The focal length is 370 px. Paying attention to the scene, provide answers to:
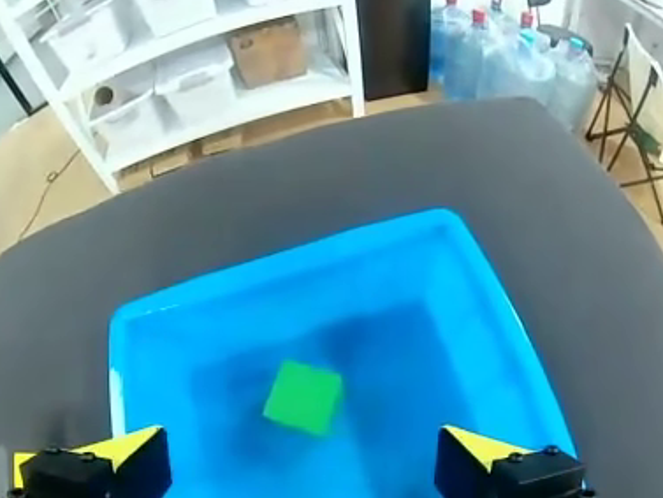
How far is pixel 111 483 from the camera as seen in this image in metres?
0.065

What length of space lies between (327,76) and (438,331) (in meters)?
1.494

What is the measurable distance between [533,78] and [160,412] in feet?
4.514

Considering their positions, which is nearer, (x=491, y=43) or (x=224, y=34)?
(x=491, y=43)

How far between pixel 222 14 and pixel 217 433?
1.316 metres

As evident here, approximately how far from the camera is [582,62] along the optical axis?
1010mm

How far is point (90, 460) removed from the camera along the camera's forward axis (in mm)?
67

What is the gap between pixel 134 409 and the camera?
134mm

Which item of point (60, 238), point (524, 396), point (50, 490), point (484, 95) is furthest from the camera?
point (484, 95)

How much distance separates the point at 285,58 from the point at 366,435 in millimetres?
1501

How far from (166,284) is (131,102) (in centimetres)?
120.2

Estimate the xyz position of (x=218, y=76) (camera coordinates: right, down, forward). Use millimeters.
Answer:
(-392, -635, 1200)

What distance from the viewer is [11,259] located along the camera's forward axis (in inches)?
11.54

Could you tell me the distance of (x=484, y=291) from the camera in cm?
14.0

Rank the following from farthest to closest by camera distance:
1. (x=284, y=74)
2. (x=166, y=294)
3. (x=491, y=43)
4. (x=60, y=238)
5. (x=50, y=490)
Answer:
(x=284, y=74), (x=491, y=43), (x=60, y=238), (x=166, y=294), (x=50, y=490)

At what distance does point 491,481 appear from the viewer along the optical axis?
0.234 feet

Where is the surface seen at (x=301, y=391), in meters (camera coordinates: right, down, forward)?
(-0.013, 0.064, 0.159)

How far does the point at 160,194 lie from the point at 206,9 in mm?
1075

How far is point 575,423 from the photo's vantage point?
0.162m

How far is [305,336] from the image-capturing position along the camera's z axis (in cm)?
20.6

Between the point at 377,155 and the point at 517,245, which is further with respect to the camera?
the point at 377,155

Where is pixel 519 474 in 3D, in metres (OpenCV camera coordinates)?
(0.045, 0.050, 0.067)
